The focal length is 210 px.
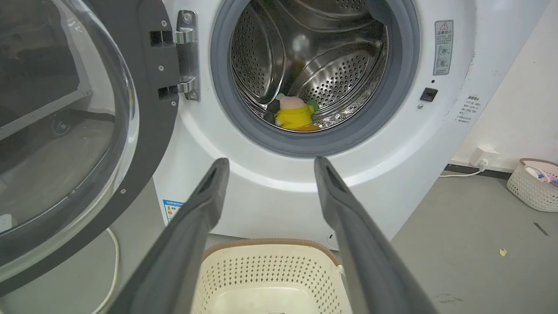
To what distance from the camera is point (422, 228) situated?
2.537 ft

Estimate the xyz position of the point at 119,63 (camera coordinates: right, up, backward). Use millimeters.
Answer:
(-198, 125, -257)

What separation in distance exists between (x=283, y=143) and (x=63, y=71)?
0.338m

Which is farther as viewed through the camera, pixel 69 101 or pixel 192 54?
pixel 192 54

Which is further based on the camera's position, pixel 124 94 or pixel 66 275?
pixel 66 275

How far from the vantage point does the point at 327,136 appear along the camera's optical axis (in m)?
0.464

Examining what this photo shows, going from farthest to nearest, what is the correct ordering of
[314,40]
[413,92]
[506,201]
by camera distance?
[506,201] > [314,40] > [413,92]

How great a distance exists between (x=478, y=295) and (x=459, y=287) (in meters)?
0.057

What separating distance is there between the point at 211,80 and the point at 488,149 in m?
1.341

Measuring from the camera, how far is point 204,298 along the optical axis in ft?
1.478

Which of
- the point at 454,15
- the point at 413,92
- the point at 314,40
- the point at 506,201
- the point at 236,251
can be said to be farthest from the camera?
the point at 506,201

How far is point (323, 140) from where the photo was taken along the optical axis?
45.8cm

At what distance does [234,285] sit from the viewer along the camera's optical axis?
0.511 meters

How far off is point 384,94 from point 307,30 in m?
0.427

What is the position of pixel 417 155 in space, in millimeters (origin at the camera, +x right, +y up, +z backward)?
(271, 20, -419)

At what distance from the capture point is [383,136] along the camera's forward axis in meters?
0.424

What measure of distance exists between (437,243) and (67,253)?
0.965 meters

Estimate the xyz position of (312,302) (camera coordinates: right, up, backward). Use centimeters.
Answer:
(7.9, -33.3, -51.1)

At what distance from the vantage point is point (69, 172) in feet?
0.922

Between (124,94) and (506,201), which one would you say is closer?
(124,94)

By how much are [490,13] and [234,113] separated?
16.64 inches

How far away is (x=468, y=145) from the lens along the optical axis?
3.328 feet

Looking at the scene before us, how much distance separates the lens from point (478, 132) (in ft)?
3.221
